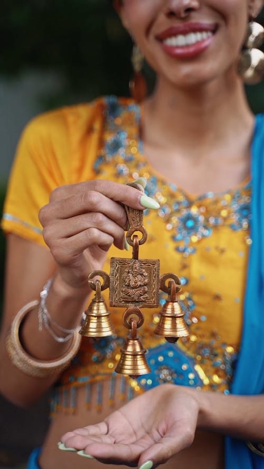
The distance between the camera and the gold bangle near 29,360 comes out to 99.9 centimeters.
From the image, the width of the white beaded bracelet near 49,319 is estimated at 5.6 centimeters.
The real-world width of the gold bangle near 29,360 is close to 7.0 centimeters.
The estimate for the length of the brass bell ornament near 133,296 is 17.2 centimeters.
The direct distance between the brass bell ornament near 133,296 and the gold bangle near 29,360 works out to 19.2 centimeters.
